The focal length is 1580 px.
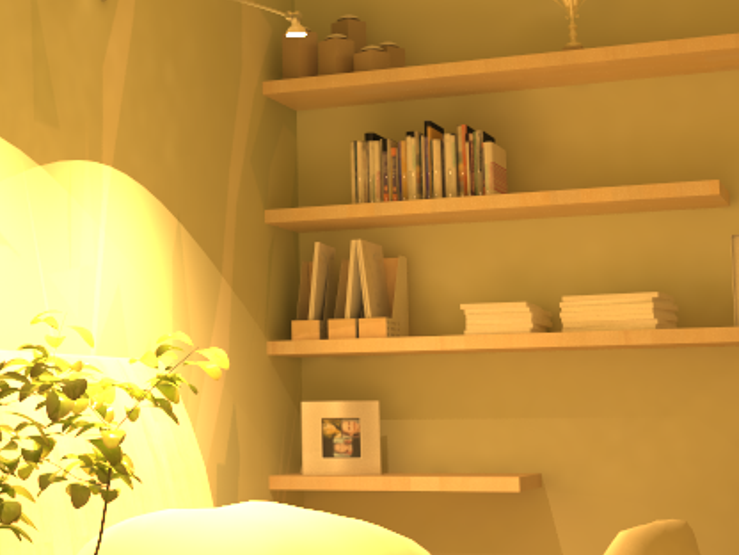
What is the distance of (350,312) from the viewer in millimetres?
4749

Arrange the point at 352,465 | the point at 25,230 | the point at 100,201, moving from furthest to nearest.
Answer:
the point at 352,465, the point at 100,201, the point at 25,230

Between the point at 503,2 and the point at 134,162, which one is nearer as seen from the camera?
the point at 134,162

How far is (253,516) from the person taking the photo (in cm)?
319

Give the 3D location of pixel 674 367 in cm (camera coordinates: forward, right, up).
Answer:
(471, 87, -26)

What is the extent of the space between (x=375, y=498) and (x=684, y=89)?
155cm

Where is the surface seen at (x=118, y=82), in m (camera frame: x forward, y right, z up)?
(3.88, -0.63, 0.49)

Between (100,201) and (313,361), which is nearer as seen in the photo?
(100,201)

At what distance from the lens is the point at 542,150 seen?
4.87 meters

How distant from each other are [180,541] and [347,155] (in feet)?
7.39

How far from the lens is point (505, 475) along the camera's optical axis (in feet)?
15.2

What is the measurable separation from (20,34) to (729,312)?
2275 mm

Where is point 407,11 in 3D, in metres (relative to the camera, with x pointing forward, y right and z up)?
(5.03, 0.12, 0.85)

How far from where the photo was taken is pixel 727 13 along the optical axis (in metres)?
4.73

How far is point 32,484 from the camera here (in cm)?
307

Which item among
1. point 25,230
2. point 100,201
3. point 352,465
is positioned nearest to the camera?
point 25,230

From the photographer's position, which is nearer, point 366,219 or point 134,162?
point 134,162

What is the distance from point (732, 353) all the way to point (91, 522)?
215 centimetres

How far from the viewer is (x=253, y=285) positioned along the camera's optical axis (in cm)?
469

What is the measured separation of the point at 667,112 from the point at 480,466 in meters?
1.19

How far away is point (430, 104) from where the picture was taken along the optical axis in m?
4.99

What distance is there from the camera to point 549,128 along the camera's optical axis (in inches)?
192

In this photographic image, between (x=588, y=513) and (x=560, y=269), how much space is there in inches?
28.3
